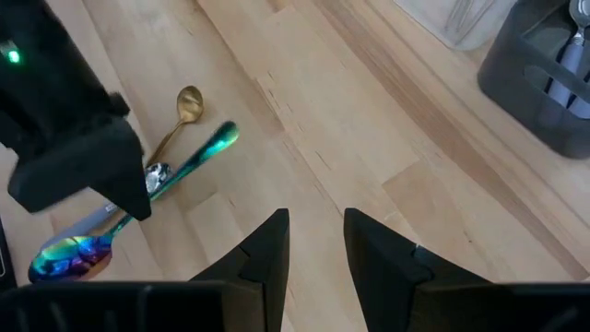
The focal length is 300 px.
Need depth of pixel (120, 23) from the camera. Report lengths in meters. About 0.401 meters
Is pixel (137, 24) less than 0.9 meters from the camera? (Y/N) Y
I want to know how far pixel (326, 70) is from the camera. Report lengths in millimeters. About 330 millimeters
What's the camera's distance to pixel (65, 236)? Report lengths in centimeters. About 31.2 centimeters
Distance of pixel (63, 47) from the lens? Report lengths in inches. About 6.7 inches
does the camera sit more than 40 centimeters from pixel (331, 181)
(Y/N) N
